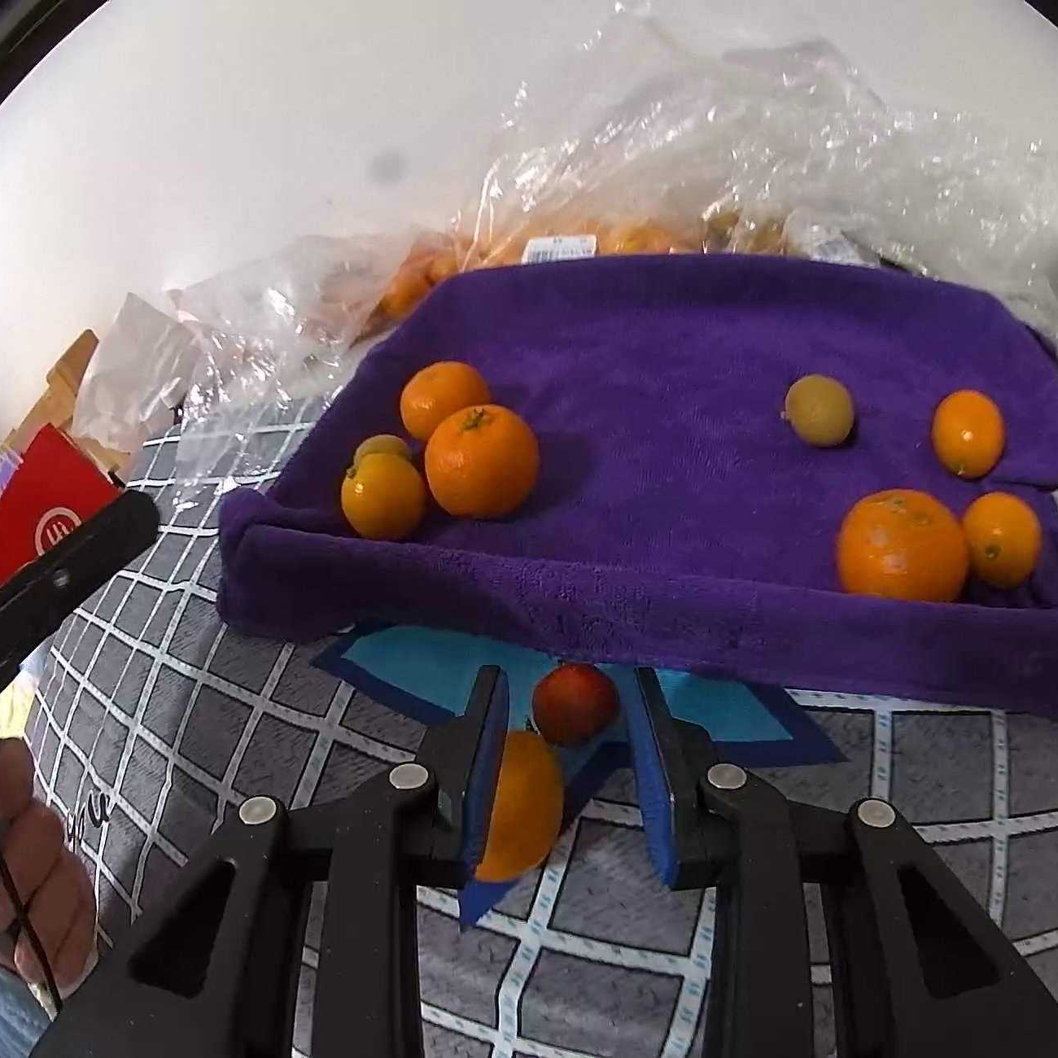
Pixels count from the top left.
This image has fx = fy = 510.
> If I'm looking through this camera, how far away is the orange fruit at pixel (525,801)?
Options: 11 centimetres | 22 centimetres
11 centimetres
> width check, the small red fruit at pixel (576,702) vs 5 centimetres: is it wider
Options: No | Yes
No
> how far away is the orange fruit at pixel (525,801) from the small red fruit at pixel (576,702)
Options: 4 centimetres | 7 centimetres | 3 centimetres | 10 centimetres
3 centimetres
